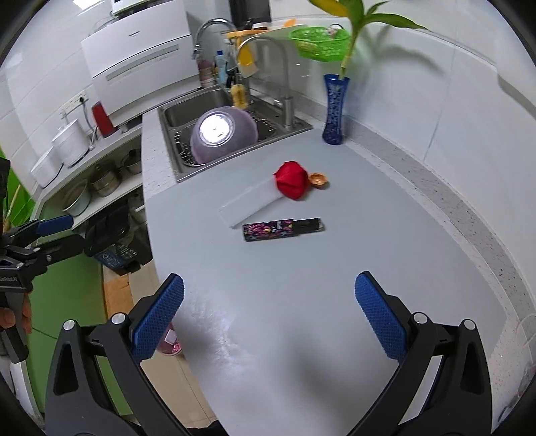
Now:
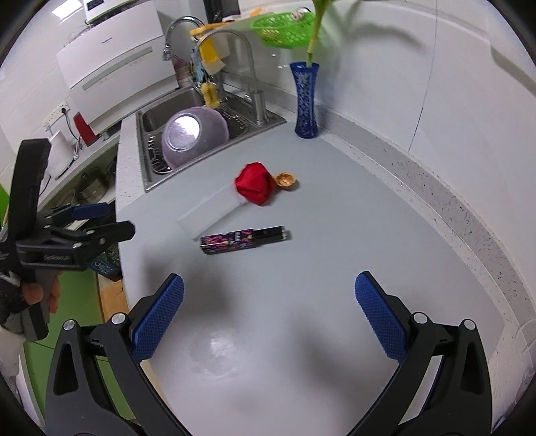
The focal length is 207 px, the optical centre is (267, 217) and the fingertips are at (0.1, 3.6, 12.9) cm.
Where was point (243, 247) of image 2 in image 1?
[283, 236]
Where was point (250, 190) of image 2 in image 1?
[289, 185]
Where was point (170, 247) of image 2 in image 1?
[206, 235]
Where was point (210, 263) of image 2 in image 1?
[249, 250]
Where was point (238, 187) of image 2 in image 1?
[278, 181]
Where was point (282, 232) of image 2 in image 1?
[319, 223]
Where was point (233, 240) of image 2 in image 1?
[275, 228]
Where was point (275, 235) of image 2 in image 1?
[313, 226]
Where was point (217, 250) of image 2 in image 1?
[258, 237]
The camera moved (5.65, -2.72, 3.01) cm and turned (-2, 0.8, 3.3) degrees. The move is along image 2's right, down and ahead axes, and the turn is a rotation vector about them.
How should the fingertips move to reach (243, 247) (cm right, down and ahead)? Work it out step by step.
In image 1: (283, 236)
Lens distortion: small
Without the rotation = (283, 236) rotated by (2, -0.8, -3.3) degrees = (281, 228)
Disparity in x = 281 − 243 = 38 px
Pixels from centre = 281 − 267 = 14 px
Depth = (focal length × move right − pixels from centre × move ahead) ÷ disparity = (207 × 5.65 − 14 × 3.01) ÷ 38 = (1169.55 − 42.14) ÷ 38 = 1127.41 ÷ 38 = 29.7 cm
Right of the camera ≈ -3.6 cm
Down from the camera ≈ 4.4 cm
From the fingertips = (right, down, depth) − fingertips = (-3.6, 4.4, 29.7) − (0.1, 3.6, 12.9) = (-3.7, 0.8, 16.8) cm
If I closed now, would that point be between the fingertips? no
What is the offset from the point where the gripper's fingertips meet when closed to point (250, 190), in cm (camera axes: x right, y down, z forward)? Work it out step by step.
In image 1: (289, 185)
Lens distortion: small
Without the rotation = (289, 185) rotated by (2, -0.8, -3.3) degrees = (284, 176)
Disparity in x = 284 − 250 = 34 px
Pixels from centre = 284 − 267 = 17 px
Depth = (focal length × move right − pixels from centre × move ahead) ÷ disparity = (207 × 5.65 − 17 × 3.01) ÷ 34 = (1169.55 − 51.17) ÷ 34 = 1118.38 ÷ 34 = 32.9 cm
Right of the camera = (x − centre x) × depth ÷ focal length = (250 − 267) × 32.9 ÷ 207 = -2.7 cm
Down from the camera = (y − centre y) × depth ÷ focal length = (190 − 217) × 32.9 ÷ 207 = -4.3 cm
From the fingertips = (right, down, depth) − fingertips = (-2.7, -4.3, 32.9) − (0.1, 3.6, 12.9) = (-2.8, -7.9, 20.0) cm
If I closed now, would that point be between the fingertips? no
